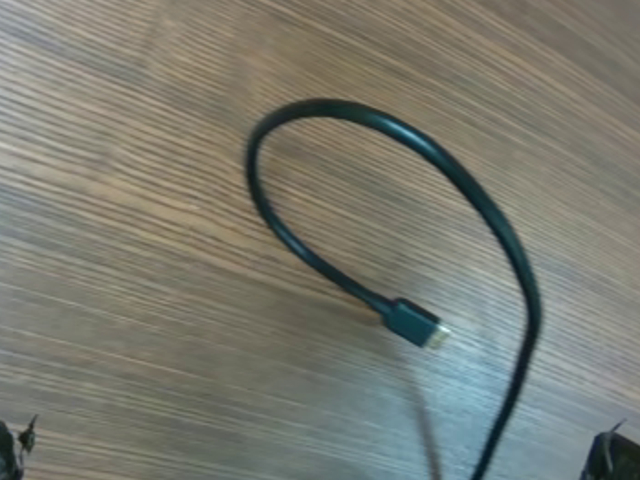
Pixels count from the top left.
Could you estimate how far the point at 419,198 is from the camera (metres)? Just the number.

0.273

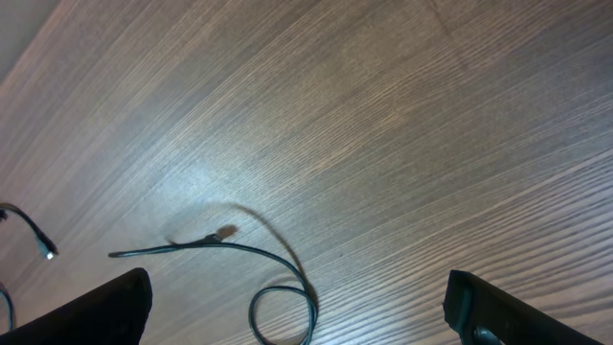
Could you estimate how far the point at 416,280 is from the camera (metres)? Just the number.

0.343

